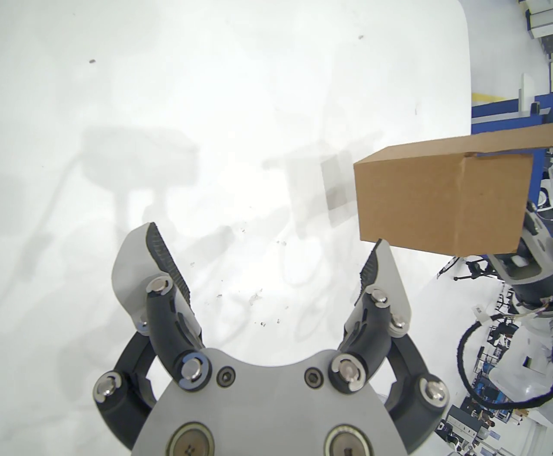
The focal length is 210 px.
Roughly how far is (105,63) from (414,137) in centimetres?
40.2

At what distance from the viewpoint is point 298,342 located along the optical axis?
10.29 inches

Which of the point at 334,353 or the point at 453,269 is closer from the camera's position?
the point at 334,353

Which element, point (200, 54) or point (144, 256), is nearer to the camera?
point (144, 256)

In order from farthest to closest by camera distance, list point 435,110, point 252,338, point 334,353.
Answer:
point 435,110
point 252,338
point 334,353

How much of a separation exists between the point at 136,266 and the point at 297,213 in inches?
6.69

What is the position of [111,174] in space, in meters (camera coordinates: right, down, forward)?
(-0.104, -0.039, 0.132)

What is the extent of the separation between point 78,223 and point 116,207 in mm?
24

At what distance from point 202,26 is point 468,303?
514.7 centimetres

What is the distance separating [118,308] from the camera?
0.15m

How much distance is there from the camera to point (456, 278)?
2888 mm

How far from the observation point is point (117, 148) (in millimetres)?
131

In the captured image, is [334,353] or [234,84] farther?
[234,84]

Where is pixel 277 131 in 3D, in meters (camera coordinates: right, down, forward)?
(0.008, -0.096, 0.193)

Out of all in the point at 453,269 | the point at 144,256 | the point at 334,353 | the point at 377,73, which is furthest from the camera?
the point at 453,269

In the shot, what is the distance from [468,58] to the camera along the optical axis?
0.41 m

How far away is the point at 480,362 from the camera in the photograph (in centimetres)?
439.7

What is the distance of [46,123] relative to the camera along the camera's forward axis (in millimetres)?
110

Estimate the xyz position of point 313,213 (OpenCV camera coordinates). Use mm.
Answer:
(50, -23, 236)

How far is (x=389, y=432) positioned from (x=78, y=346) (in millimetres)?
191

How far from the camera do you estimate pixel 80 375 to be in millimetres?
139

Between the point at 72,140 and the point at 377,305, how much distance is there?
0.19 metres

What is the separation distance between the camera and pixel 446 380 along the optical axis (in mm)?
3801
